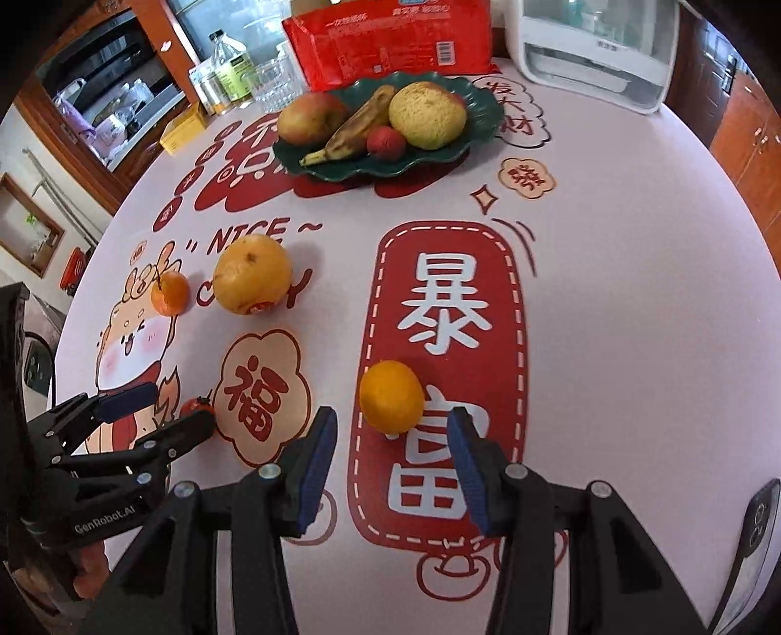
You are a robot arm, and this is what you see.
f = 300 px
Q: Can you estimate how wide the small yellow-orange citrus at (391, 397) actually is? Measure in cm.
A: About 3.2 cm.
